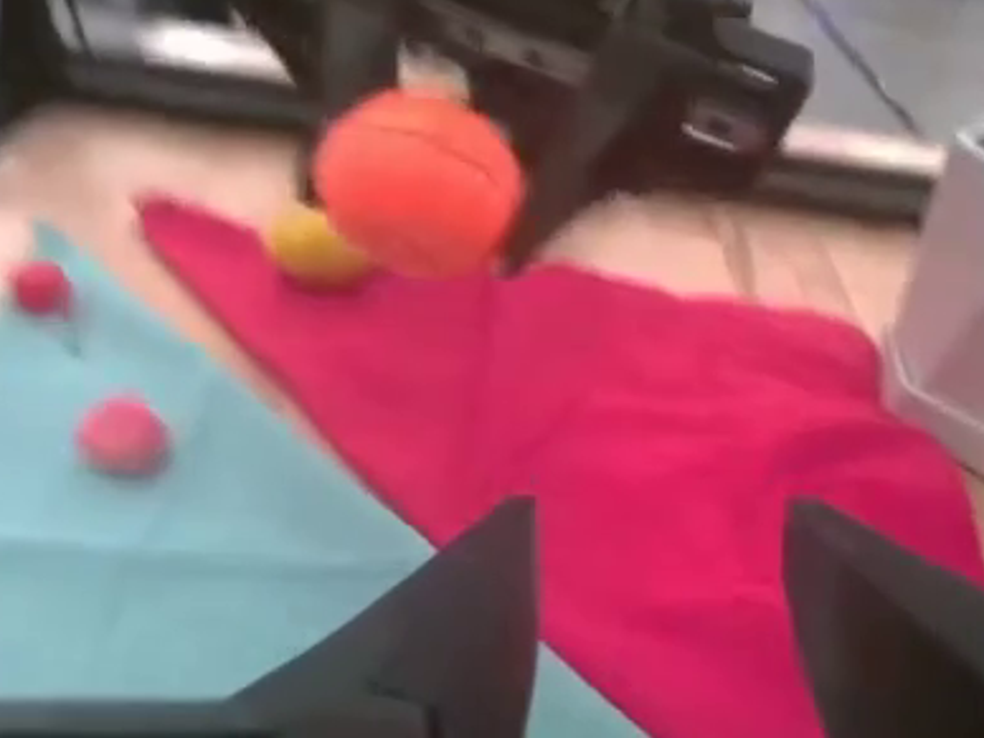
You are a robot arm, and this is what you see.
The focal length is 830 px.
Q1. Does the yellow lemon appear on the right-hand side relative to the gripper?
A1. no

Q2. How far is it, along the gripper's heading, from the fingertips to the yellow lemon?
A2. Roughly 333 millimeters.

Q3. whats the distance gripper tips -> the red cloth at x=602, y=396
A3. roughly 297 millimeters

